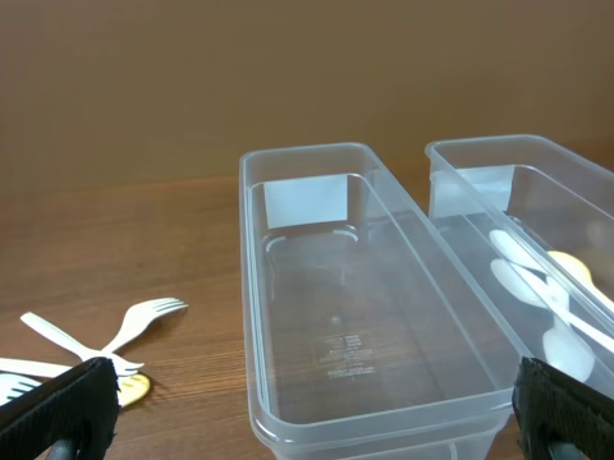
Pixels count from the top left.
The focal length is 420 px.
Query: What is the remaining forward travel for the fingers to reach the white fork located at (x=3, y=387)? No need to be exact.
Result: ~14 cm
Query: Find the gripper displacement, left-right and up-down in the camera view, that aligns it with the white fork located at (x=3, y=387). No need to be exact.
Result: left: 22 cm and down: 15 cm
